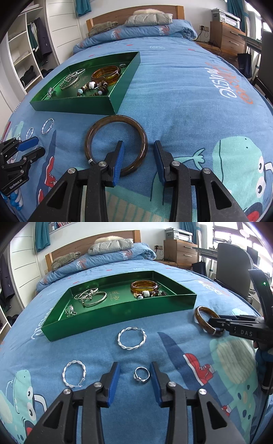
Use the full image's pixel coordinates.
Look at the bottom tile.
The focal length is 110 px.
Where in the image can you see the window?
[245,241]

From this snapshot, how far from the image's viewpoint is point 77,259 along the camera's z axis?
2.803ft

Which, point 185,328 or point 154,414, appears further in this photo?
point 185,328

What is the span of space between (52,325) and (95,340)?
8.4 cm

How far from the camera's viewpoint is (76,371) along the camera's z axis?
0.384ft

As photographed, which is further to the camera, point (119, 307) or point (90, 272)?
point (90, 272)

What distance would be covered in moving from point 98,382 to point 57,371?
0.094 m

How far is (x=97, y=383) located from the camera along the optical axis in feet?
0.247

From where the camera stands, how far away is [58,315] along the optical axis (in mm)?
196

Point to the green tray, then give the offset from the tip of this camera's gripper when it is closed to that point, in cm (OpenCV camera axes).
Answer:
(119, 311), offset (-2.3, -7.4, 2.4)

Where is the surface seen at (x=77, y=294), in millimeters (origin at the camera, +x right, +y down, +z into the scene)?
(-190, -140, 288)

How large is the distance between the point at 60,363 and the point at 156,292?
9.43 inches

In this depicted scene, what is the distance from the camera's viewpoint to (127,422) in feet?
0.256

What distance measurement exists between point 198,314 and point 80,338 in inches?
8.05

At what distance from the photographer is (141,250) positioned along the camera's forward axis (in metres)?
0.949

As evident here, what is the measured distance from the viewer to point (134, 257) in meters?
1.003

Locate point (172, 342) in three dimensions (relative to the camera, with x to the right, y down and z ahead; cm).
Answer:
(5.0, 0.8, 13.4)

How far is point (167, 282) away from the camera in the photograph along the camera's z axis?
0.253 meters
